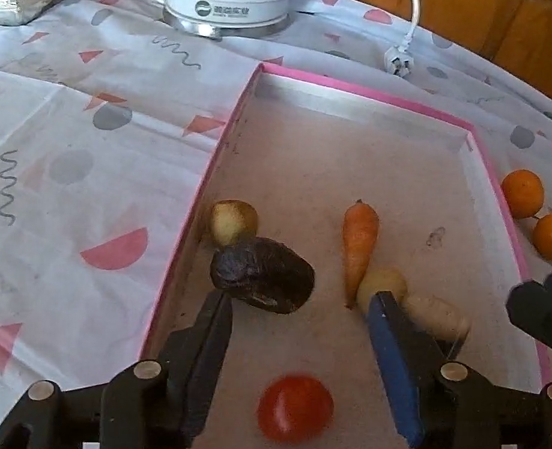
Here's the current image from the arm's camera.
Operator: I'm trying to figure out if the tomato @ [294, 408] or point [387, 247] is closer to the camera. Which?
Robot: tomato @ [294, 408]
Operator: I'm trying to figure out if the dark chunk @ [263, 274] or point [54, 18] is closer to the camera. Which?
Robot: dark chunk @ [263, 274]
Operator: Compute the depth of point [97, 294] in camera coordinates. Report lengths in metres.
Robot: 0.163
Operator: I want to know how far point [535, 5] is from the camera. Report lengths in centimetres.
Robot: 34.2
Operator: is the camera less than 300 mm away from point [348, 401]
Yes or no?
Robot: Yes
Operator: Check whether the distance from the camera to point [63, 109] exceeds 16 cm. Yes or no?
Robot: Yes
